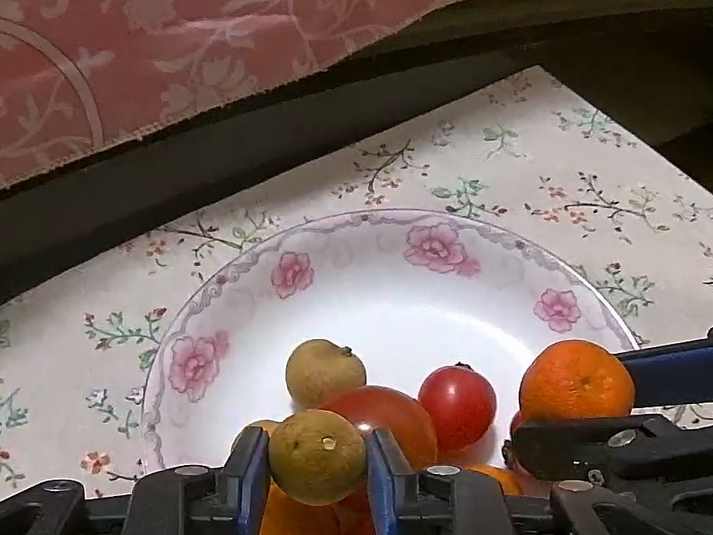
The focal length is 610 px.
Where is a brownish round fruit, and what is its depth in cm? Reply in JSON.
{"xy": [315, 458], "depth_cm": 14.5}
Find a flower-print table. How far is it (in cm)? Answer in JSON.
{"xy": [610, 193], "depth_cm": 31.7}
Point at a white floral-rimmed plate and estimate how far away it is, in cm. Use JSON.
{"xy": [293, 275], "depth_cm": 25.2}
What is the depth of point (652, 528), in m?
0.079
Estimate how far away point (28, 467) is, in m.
0.217
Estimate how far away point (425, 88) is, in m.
0.342
